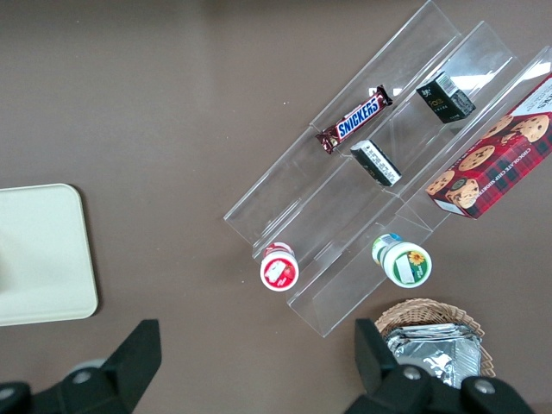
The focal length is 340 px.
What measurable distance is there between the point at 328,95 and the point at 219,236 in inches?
12.59

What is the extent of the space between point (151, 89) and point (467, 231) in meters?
0.62

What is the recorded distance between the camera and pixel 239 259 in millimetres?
634

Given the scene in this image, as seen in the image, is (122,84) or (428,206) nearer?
(428,206)

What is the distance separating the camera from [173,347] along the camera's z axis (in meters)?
0.65

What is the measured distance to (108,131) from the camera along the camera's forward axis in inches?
23.75

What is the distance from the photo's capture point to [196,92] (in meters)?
0.60

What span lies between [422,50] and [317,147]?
0.788ft

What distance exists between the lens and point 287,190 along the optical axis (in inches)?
24.36

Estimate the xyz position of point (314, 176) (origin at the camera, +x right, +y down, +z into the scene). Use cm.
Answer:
(6.0, -5.1, 61.8)

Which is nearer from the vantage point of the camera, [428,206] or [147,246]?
[428,206]

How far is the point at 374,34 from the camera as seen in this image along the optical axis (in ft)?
1.94

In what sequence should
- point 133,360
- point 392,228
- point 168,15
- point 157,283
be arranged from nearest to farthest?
point 133,360, point 392,228, point 168,15, point 157,283

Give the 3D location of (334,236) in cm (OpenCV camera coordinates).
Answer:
(9.6, 5.9, 62.3)

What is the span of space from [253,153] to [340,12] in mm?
281

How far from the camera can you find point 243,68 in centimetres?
59.5

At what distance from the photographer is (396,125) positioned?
1.969 ft

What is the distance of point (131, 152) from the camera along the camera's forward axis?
60.8 centimetres

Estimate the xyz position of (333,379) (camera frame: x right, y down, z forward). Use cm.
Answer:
(10.1, 33.8, 66.5)

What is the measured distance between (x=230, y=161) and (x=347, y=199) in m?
0.22

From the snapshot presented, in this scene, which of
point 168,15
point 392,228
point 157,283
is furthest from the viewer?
point 157,283

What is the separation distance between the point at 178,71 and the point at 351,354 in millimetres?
609

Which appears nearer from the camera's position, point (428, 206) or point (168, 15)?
point (428, 206)
